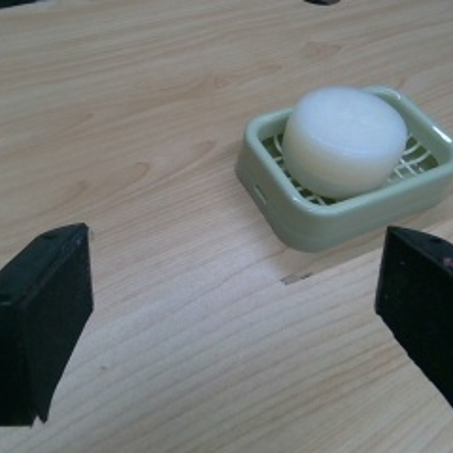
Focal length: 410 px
Suppose a robot must pull the round white soap bar, not push it, so it ends up further off-centre in the image. Which side of the round white soap bar should the gripper hold, right or left?
Answer: right
Tapping the soap dish at x=316, y=221 on its right edge sends it which way, toward the centre or away from the centre of the image?
Answer: toward the centre
Which way should the round white soap bar slide to get closer to the centre of the photo, left or right?
Answer: left
Looking at a transparency of this image from the side where it reads correctly, is the soap dish at x=316, y=221 to the left or right?
Answer: right
